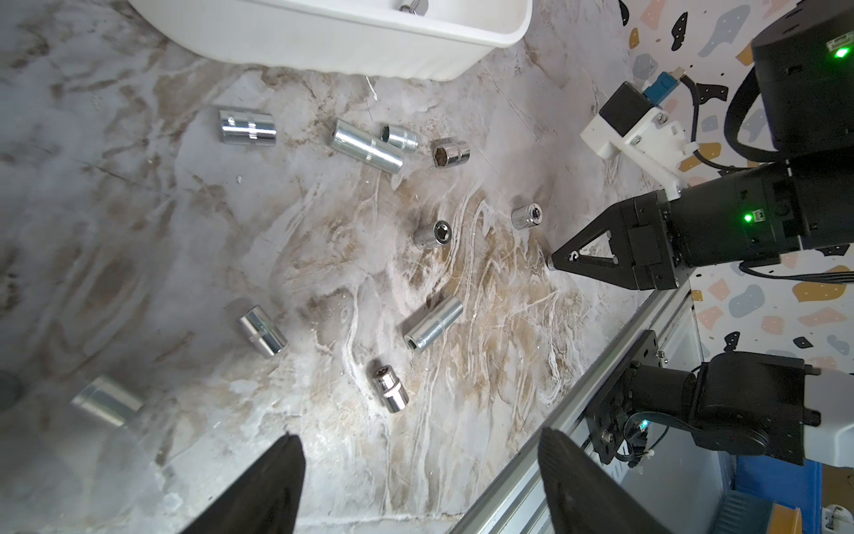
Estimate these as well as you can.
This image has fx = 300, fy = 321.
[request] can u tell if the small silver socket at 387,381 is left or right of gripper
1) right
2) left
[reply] 2
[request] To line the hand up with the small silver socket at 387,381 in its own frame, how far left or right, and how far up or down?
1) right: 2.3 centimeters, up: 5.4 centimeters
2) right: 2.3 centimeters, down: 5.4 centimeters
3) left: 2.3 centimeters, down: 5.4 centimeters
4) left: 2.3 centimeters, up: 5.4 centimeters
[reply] 3
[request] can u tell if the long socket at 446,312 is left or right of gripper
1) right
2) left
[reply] 1
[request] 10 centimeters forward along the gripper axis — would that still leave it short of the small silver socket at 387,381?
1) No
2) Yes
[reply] 1
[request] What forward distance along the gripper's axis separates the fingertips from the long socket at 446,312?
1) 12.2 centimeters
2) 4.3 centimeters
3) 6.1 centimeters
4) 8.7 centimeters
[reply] 1
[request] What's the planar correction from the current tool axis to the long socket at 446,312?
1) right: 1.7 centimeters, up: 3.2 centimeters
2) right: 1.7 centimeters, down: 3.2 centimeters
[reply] 2
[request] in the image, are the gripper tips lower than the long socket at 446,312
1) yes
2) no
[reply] 1
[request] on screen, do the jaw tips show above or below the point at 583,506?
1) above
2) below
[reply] 1
